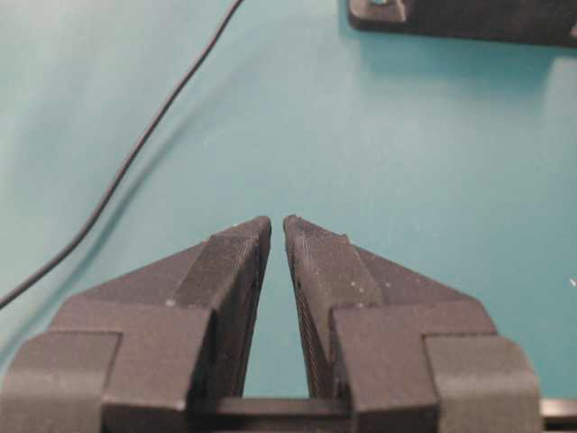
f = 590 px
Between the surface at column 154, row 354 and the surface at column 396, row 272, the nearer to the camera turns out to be the surface at column 154, row 354.
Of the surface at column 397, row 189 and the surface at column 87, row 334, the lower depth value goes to the surface at column 87, row 334.
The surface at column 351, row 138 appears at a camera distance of 310 millimeters.
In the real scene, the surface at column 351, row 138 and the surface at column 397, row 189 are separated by 38 millimeters, point to point.
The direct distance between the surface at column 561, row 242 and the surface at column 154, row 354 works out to 266 millimeters.
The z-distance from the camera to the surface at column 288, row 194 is 286 millimeters.
